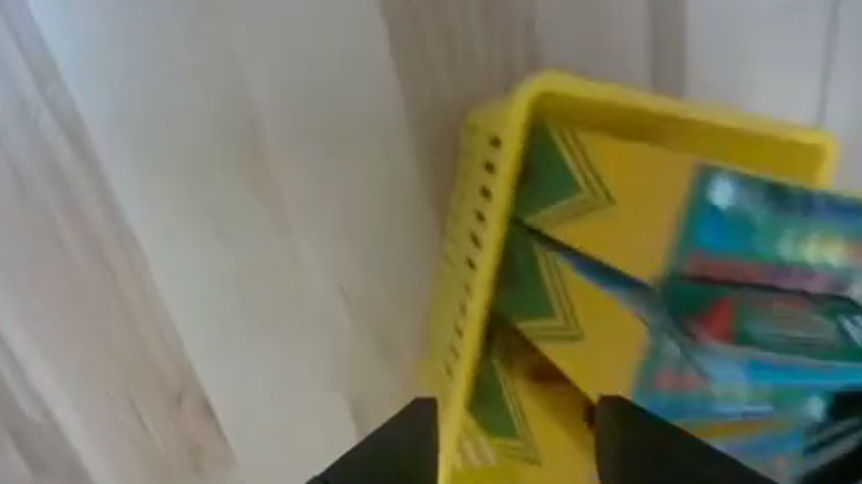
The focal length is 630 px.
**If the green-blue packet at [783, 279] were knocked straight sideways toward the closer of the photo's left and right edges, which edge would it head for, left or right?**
Right

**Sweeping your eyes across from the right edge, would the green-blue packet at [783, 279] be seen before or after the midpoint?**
Before

